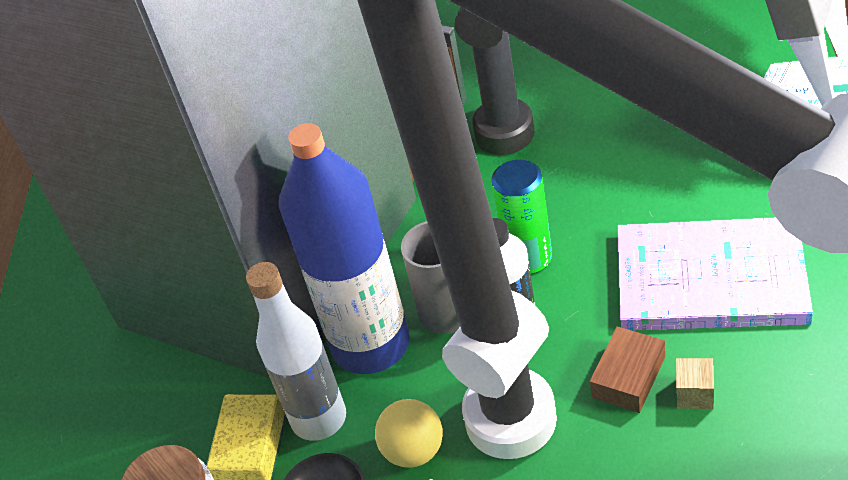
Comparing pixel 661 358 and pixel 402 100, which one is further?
pixel 661 358

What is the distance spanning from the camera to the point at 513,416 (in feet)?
4.008

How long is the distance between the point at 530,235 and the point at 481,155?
216 mm

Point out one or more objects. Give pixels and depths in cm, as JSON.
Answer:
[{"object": "cube", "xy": [695, 383], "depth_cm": 122.7}, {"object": "book", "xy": [711, 275], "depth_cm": 133.2}]

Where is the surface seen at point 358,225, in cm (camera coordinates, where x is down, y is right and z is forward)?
(-1.4, -6.2, 118.9)

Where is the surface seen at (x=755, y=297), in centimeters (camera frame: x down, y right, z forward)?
(5.9, 34.3, 130.4)

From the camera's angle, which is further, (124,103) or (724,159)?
(724,159)

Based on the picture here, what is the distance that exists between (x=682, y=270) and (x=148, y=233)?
1.827 feet

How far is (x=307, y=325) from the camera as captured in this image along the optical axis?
1.201 m

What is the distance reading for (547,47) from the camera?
0.820 m

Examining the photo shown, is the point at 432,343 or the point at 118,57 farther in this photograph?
the point at 432,343

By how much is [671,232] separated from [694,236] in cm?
2.5

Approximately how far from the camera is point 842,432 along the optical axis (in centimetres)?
120.6

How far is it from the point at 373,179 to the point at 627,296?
1.000 feet

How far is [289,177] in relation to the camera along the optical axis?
3.849 feet

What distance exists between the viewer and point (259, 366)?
4.428 feet

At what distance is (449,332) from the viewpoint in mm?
1360

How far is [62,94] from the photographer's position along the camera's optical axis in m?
1.121
